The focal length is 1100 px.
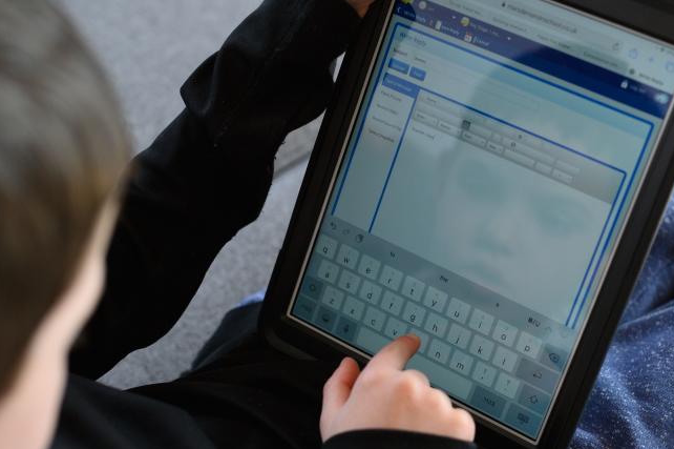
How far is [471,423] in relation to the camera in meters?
0.60

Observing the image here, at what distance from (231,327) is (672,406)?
320mm

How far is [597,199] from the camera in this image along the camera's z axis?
0.59m

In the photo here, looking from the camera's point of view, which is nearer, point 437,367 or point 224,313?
point 437,367

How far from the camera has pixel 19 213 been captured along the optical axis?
1.31 ft

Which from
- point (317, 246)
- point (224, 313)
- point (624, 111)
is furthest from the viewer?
point (224, 313)

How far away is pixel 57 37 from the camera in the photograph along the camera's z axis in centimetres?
43

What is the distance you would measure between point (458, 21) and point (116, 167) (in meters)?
0.25

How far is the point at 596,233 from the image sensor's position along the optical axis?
0.60 meters

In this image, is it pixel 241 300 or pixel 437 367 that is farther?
pixel 241 300

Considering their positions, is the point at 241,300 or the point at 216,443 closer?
the point at 216,443

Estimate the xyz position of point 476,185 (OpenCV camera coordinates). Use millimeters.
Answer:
(80, -22, 632)

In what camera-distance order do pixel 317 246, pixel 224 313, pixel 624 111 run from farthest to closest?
1. pixel 224 313
2. pixel 317 246
3. pixel 624 111

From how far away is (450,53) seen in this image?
63 cm

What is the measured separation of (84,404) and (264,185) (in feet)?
0.61

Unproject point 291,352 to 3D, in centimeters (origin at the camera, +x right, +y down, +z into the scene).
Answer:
(-3, 8, 71)

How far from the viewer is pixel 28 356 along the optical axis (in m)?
0.45

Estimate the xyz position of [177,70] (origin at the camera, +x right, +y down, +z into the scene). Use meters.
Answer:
(-0.15, -0.14, 1.05)

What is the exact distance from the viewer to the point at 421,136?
64cm

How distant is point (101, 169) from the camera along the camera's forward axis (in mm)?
435

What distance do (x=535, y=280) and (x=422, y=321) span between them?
80 mm

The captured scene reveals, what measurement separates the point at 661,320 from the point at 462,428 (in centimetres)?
23

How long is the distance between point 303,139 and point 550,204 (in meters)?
0.44
